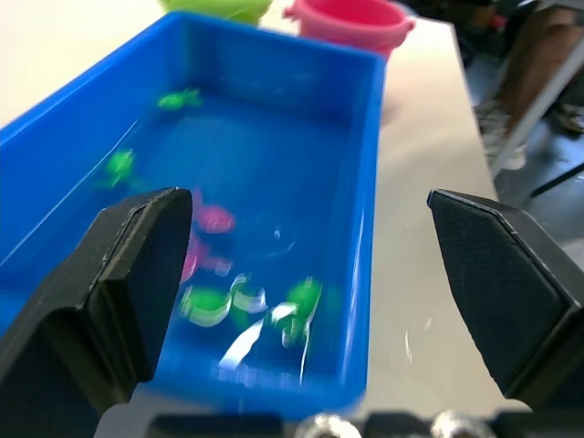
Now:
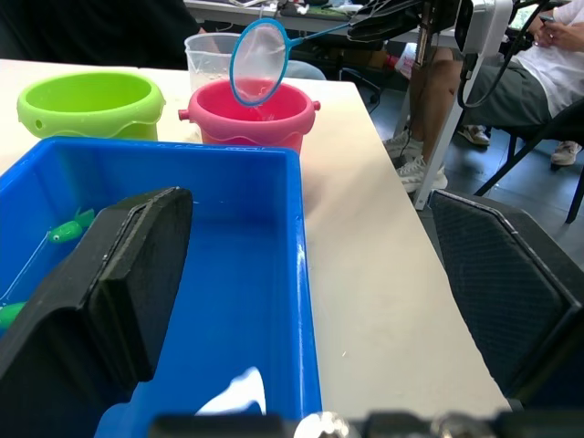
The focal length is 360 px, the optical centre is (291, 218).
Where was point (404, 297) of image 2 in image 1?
hidden
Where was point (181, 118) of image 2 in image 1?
[286, 14]
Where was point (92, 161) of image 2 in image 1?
[205, 39]
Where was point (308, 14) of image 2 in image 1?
out of view
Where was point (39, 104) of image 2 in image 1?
out of view
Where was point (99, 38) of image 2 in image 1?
out of view
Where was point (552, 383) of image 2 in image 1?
on the gripper
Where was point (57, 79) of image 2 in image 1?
out of view
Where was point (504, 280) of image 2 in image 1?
on the gripper
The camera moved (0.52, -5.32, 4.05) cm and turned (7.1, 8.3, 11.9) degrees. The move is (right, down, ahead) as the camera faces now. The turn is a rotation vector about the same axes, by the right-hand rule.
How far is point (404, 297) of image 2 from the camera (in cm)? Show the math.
Same point in image 1: hidden, so can't triangulate
Estimated depth ≈ 27.3 cm
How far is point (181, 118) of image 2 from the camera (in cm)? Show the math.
Same point in image 1: (286, 14)
Lens distortion: small
Corrected for the turn = (286, 14) rotated by (-7.1, -8.3, -11.9) degrees = (199, 76)
Disparity in y = 76 - 118 = -42 px
Pixels from centre = 76 - 218 = -142 px
Depth = (focal length × move down - pixels from centre × move ahead) / disparity = (360 × (-5.32) - (-142) × 4.05) / (-42) = (-1915.2 - (-575.1)) / (-42) = -1340.1 / (-42) = 31.9 cm
